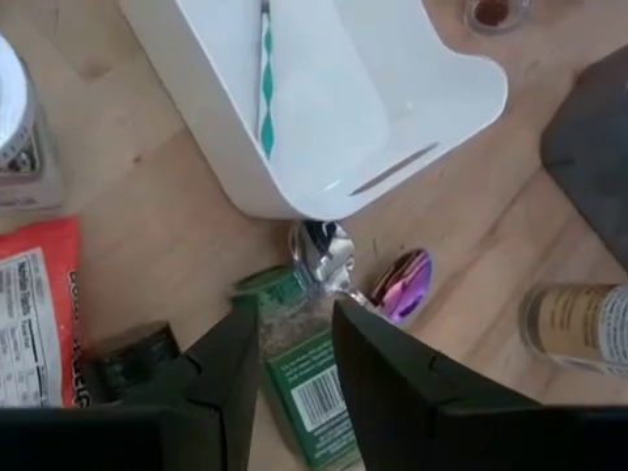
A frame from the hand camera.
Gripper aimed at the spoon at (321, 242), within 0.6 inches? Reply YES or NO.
NO.
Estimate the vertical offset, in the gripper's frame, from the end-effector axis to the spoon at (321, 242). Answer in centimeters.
2.4 centimeters down.
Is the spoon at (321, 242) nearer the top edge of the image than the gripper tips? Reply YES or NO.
YES.
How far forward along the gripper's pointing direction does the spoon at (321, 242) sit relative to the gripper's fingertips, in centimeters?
11.9 centimeters.
